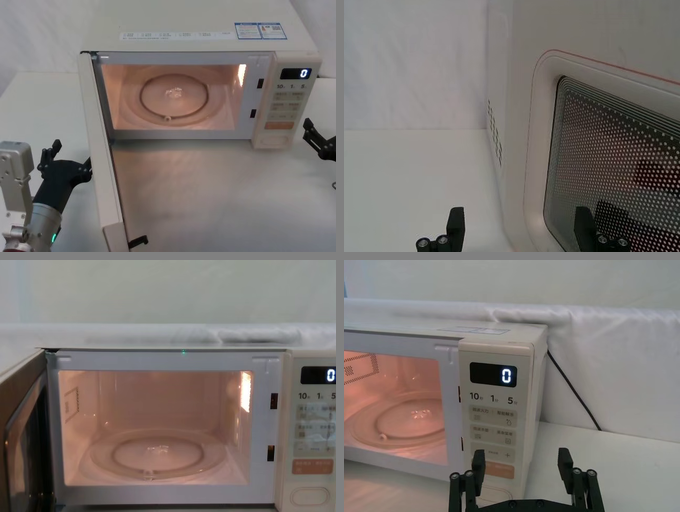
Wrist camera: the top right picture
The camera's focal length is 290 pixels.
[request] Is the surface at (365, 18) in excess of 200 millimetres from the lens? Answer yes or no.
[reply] Yes
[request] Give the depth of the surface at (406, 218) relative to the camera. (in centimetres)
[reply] Around 32.9 centimetres
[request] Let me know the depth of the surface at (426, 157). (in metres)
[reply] Around 0.461 metres
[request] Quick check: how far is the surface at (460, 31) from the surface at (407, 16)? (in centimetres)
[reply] Around 9.2 centimetres
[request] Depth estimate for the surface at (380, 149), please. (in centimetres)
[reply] Around 47.5 centimetres
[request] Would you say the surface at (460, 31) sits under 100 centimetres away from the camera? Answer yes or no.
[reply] Yes
